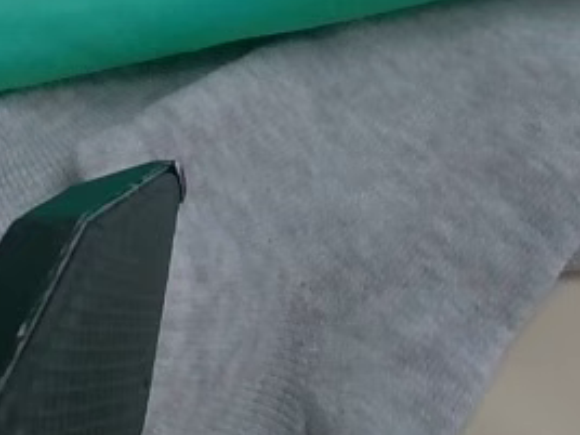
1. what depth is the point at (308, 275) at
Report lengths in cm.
15.6 centimeters
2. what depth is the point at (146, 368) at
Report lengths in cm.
9.1 centimeters
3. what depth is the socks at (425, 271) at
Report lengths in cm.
15.4 centimeters
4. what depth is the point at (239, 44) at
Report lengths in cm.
19.5 centimeters
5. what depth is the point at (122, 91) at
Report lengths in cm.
19.8 centimeters
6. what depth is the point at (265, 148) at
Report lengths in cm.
17.3 centimeters
